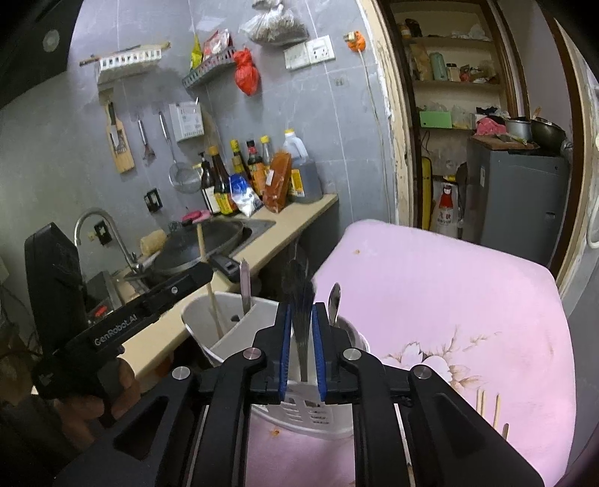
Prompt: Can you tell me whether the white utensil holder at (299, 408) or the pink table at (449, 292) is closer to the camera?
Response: white utensil holder

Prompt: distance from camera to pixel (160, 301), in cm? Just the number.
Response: 12.7

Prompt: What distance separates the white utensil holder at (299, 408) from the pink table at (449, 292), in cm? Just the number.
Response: 27.8

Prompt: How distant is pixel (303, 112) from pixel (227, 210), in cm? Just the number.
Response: 43.5

